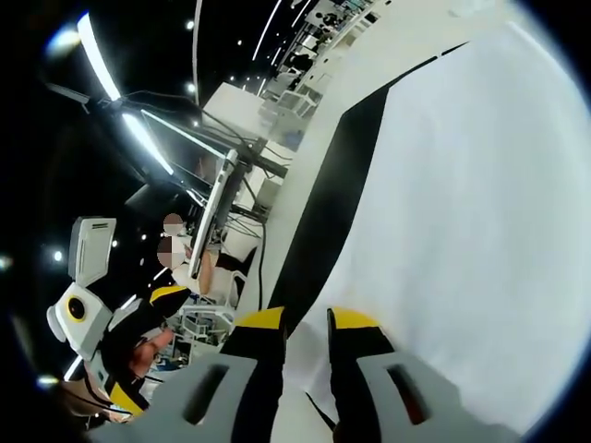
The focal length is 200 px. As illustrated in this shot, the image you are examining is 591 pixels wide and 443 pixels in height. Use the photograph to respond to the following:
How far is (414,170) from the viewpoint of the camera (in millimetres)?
105

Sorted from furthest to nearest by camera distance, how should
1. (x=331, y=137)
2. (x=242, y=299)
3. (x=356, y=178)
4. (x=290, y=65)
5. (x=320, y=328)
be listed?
1. (x=290, y=65)
2. (x=242, y=299)
3. (x=331, y=137)
4. (x=356, y=178)
5. (x=320, y=328)

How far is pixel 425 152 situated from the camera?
0.325 ft

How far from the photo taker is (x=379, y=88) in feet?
0.62

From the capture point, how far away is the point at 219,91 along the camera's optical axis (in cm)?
349.1

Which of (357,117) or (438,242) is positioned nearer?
(438,242)

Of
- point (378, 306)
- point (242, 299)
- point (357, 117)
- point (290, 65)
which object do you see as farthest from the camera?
point (290, 65)

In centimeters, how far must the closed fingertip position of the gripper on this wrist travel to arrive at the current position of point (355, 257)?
5.1

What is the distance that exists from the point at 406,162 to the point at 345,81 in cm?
36.5

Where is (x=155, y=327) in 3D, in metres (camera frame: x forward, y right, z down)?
(0.132, -0.145, 0.100)

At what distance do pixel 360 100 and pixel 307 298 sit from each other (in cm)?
26.6

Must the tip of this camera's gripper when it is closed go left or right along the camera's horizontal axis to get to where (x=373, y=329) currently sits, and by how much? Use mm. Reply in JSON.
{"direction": "right", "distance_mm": 31}

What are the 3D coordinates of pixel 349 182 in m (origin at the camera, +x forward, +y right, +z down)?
(0.176, 0.044, -0.041)

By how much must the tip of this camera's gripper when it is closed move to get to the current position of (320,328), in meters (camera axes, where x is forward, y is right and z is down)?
(0.000, 0.009, 0.011)

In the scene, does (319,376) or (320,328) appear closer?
(319,376)

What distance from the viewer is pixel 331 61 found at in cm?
165.4

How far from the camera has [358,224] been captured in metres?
0.14

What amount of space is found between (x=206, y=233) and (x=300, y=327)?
0.916 ft

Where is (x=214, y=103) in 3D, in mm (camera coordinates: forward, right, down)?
(3483, -2007, -2779)

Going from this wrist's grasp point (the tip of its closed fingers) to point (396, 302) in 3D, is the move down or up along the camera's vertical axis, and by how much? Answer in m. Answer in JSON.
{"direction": "up", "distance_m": 0.024}

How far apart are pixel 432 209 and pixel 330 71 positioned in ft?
8.34

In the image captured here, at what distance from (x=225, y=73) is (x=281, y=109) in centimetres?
223.4

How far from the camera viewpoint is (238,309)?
368 mm

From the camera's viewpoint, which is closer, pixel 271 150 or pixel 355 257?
pixel 355 257

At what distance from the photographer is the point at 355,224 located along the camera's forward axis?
0.469 ft

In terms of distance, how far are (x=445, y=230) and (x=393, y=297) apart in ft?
0.14

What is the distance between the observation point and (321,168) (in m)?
0.26
